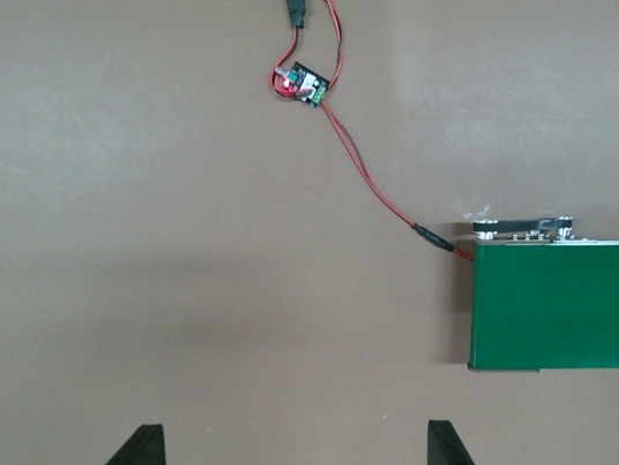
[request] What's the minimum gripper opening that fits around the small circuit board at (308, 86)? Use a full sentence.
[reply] The width of the small circuit board at (308, 86) is 35 millimetres.
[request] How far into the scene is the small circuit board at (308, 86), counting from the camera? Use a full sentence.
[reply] In camera coordinates, the small circuit board at (308, 86) has a depth of 530 millimetres.
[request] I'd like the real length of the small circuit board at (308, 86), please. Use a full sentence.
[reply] The span of the small circuit board at (308, 86) along its longest direction is 56 millimetres.
